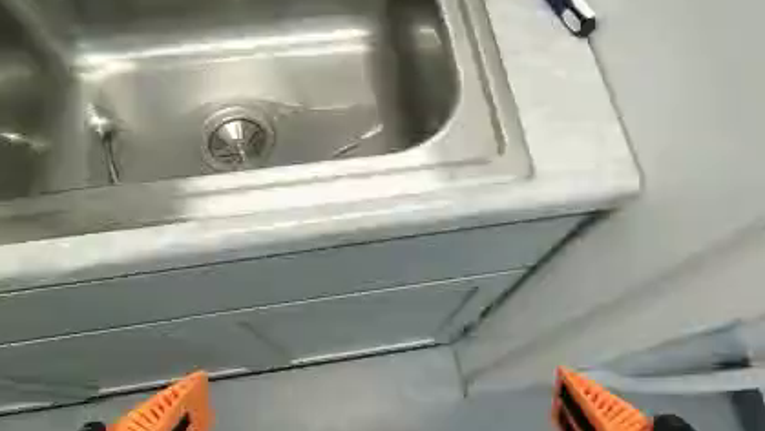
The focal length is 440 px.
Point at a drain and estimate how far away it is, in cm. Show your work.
Location: (238, 130)
Edge pixels: (205, 136), (274, 136)
Size in pixels = 274 - 205 = 69 px
Real size ~ 10.3 cm
Depth = focal length * real size / size in pixels = 440 * 10.3 / 69 = 65.7 cm
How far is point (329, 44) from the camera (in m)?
0.68
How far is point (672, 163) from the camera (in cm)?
34.1
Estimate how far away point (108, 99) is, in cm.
63.8
